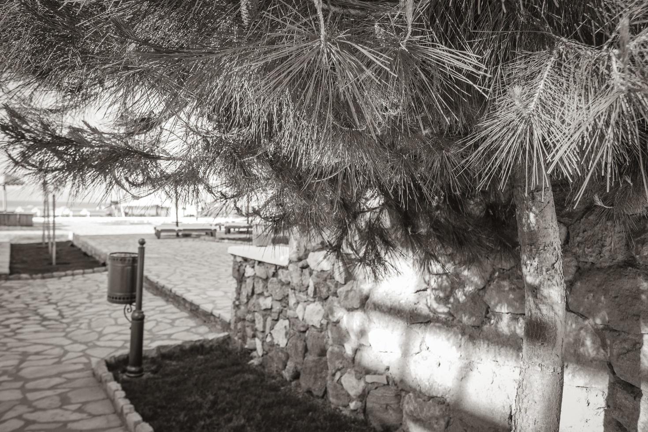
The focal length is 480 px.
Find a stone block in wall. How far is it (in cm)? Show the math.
Location: (599, 241)
Edge pixels: (569, 229), (631, 255)
Size in the image = sqrt((631 - 569)^2 + (255 - 229)^2) = 67 px
Physical size: about 33.3 cm
Distance = focal length * physical size / size in the image = 480 * 33.3 / 67 = 238.6 cm
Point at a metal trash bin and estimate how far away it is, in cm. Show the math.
Location: (122, 277)
Edge pixels: (121, 303), (123, 252)
Size in the image = sqrt((123 - 121)^2 + (303 - 252)^2) = 51 px
Physical size: about 42.4 cm
Distance = focal length * physical size / size in the image = 480 * 42.4 / 51 = 399.1 cm
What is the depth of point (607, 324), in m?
2.358
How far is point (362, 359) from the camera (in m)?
3.328
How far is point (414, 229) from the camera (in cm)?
262.7
